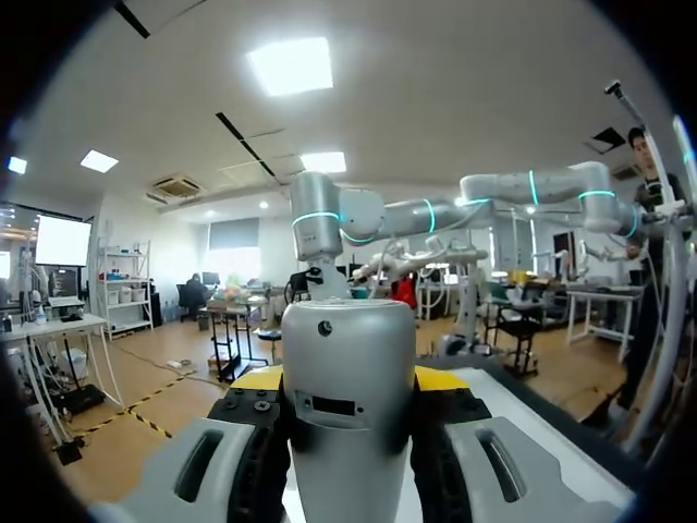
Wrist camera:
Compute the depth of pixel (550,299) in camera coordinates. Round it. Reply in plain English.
Close to 311 cm.
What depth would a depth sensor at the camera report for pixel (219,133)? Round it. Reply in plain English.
Somewhere near 194 cm.
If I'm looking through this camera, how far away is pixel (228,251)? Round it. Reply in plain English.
Looks like 462 cm.
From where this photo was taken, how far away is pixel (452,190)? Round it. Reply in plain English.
It's roughly 383 cm from the lens.
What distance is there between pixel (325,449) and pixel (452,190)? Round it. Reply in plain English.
Roughly 446 cm in a straight line.
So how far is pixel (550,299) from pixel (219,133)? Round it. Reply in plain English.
Approximately 570 cm.
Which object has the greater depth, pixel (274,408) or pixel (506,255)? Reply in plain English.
Probably pixel (506,255).
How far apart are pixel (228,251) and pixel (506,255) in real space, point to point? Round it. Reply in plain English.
Estimated: 604 cm.
